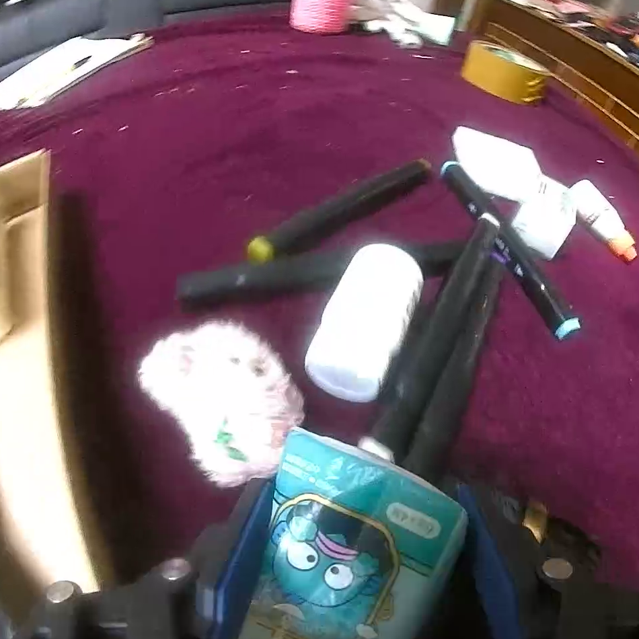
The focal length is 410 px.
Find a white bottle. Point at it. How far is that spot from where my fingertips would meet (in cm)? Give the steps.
Where the fingertips would meet: at (365, 486), depth ≈ 13.1 cm
White bottle: at (368, 317), depth ≈ 15.2 cm
Ahead = object depth - fingertip depth = 15.2 - 13.1 = 2.1 cm
Right of the fingertips ≈ 0.1 cm
Down from the fingertips ≈ -5.8 cm
Total distance = √(ahead² + right² + down²) = √(2.1² + 0.1² + (-5.8)²) = 6.2 cm
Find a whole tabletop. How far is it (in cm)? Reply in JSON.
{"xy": [247, 128], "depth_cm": 25.5}
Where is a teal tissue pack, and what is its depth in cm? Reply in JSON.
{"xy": [348, 572], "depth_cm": 9.4}
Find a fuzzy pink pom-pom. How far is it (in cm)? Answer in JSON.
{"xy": [227, 391], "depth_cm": 15.6}
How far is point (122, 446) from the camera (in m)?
0.136
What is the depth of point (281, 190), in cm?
22.3
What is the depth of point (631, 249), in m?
0.253
